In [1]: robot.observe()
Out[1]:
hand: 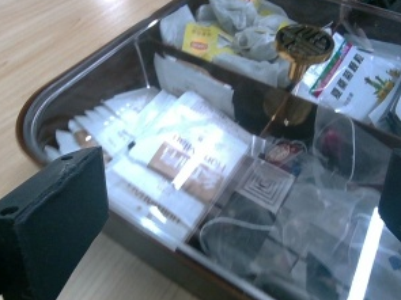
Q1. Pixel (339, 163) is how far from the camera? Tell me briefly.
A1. Depth: 16.7 cm.

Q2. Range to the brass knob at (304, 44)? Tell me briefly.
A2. Its depth is about 15.9 cm.

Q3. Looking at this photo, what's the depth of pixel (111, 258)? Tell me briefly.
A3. Approximately 18.3 cm.

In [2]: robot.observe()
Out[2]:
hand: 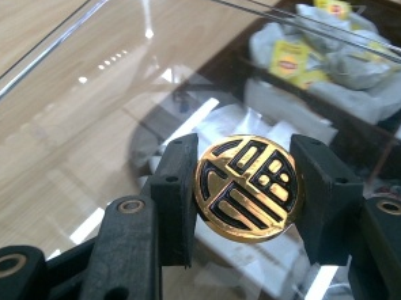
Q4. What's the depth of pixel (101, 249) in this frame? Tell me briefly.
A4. That's 5.9 cm.

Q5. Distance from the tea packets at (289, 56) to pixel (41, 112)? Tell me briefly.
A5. I'd say 22.0 cm.

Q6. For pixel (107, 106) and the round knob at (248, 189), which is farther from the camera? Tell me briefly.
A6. pixel (107, 106)

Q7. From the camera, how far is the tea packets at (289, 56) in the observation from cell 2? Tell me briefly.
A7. Roughly 23.2 cm from the viewpoint.

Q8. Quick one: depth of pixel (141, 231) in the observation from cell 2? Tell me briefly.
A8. Depth: 6.4 cm.

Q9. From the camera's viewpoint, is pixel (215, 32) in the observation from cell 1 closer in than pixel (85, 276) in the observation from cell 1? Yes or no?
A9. No

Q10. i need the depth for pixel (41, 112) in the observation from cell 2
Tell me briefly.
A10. I'd estimate 27.0 cm.

